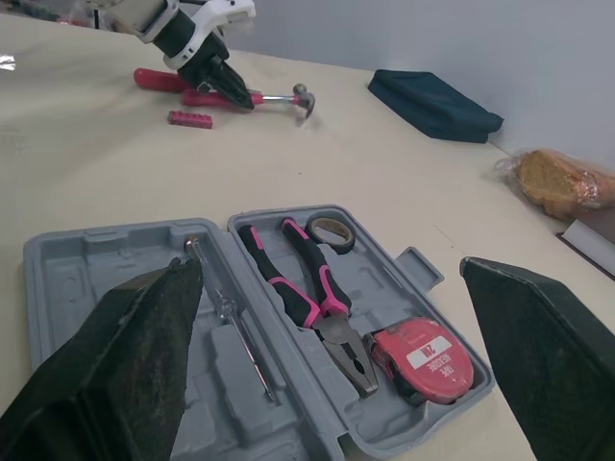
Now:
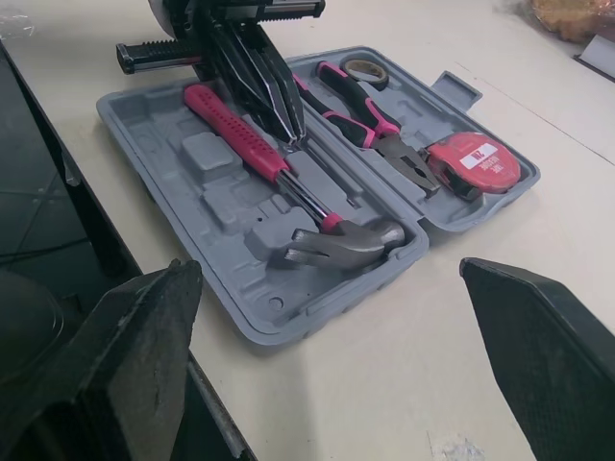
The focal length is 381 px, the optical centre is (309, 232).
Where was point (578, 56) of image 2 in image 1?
[561, 234]
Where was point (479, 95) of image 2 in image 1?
[440, 278]
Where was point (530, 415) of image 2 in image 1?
on the gripper
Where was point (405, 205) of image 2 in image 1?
[330, 412]
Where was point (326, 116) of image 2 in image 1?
[272, 283]
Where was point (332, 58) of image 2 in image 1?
[300, 214]
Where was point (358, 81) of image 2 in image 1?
[320, 243]
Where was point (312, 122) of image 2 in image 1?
[254, 290]
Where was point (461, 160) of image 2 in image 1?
[408, 356]
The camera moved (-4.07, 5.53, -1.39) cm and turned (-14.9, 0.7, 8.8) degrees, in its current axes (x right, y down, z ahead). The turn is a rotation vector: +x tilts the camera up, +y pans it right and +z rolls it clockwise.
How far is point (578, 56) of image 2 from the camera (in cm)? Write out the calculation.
Match in image 1: (561, 234)
Lens distortion: small
Corrected for the turn = (561, 234) rotated by (14.9, -0.7, -8.8) degrees = (555, 93)
Parallax in y = 93 − 56 = 37 px
Pixels from centre = 93 − 232 = -139 px
Depth = (focal length × move down − pixels from centre × move ahead) ÷ parallax = (381 × 5.53 − (-139) × (-1.39)) ÷ 37 = (2106.93 − 193.21) ÷ 37 = 1913.72 ÷ 37 = 51.7 cm
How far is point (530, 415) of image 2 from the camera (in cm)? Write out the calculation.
Match in image 1: it moves with the camera, so can't triangulate
Estimated depth ≈ 7.3 cm
